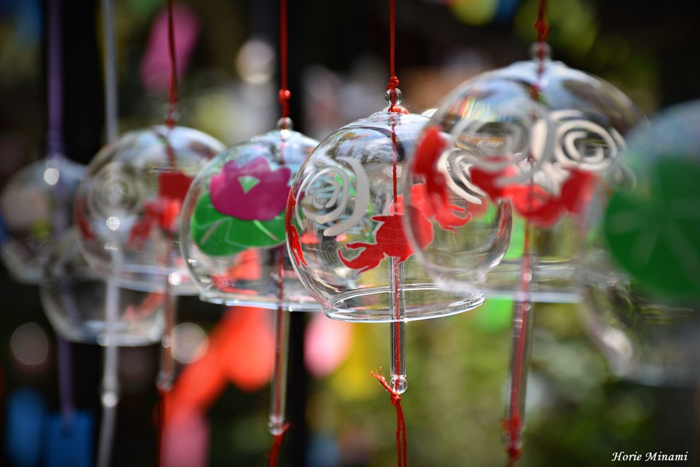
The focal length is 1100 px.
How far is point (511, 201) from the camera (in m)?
0.35
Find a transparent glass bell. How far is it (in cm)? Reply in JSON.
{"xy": [519, 171], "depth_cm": 33.9}
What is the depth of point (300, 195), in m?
0.37
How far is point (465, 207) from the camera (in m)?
0.35
